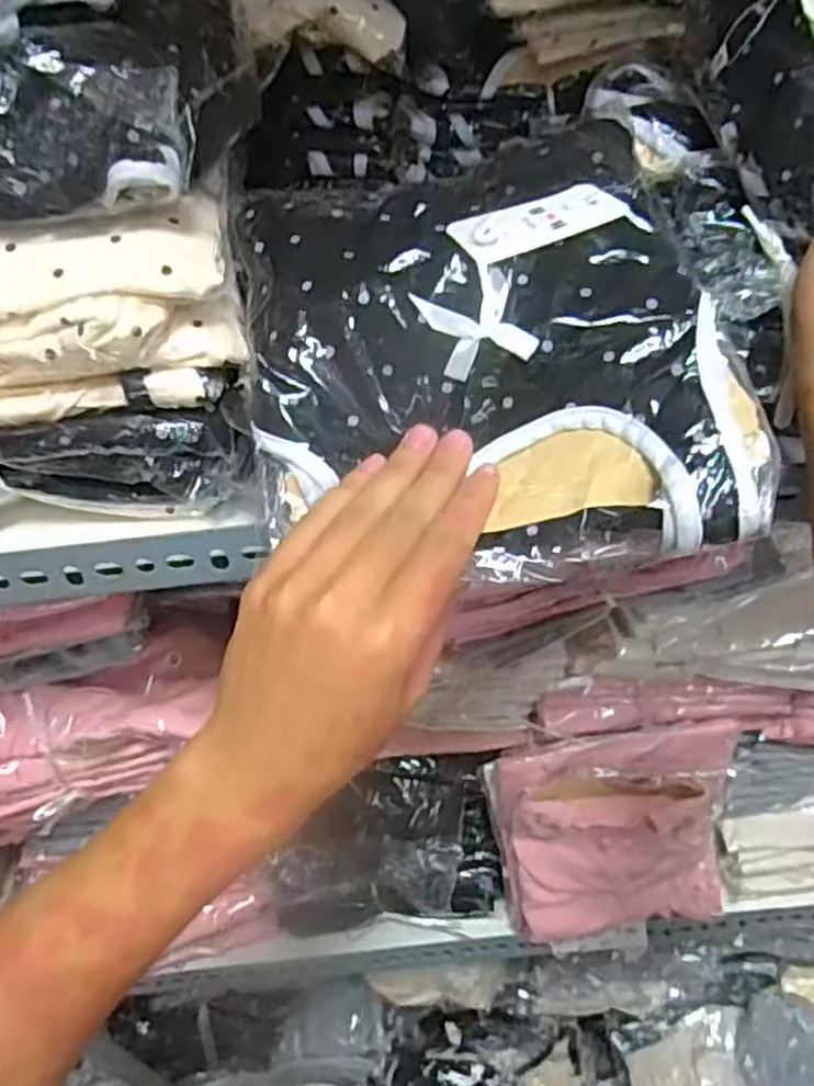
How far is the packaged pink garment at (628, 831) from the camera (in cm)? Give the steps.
Edge pixels: (486, 779), (727, 779)
Real size ~ 23.3 cm
Size in the image = 727 - 486 = 241 px
Focal length ~ 780 px
Depth = focal length * real size / size in the image = 780 * 23.3 / 241 = 75.4 cm
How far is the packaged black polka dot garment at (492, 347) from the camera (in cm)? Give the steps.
Edge pixels: (250, 424), (768, 424)
Real size ~ 24.3 cm
Size in the image = 768 - 250 = 518 px
Depth = focal length * real size / size in the image = 780 * 24.3 / 518 = 36.6 cm
